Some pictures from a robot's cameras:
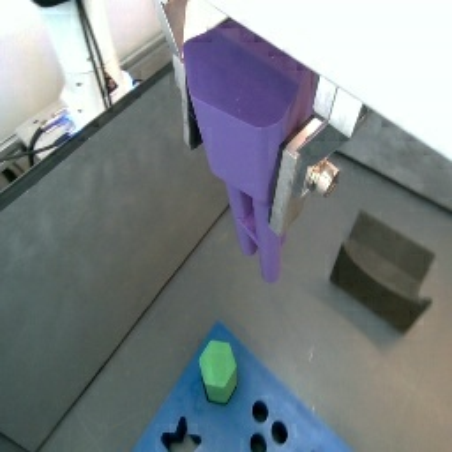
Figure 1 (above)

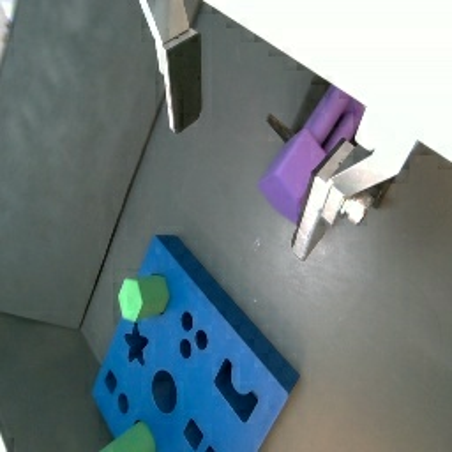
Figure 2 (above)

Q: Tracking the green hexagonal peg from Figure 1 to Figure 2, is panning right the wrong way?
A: Yes.
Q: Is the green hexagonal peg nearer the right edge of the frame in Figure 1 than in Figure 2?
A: Yes.
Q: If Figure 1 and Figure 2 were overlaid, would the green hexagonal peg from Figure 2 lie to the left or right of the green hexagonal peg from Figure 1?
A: Left.
